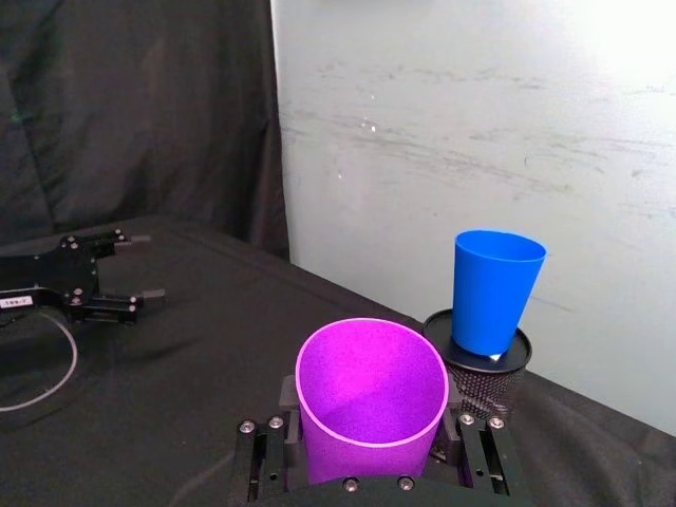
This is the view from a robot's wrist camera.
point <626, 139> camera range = 54 cm
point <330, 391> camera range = 17 cm
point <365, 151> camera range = 84 cm
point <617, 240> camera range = 58 cm
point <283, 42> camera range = 92 cm
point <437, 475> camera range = 32 cm
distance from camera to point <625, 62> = 52 cm
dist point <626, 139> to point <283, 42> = 70 cm
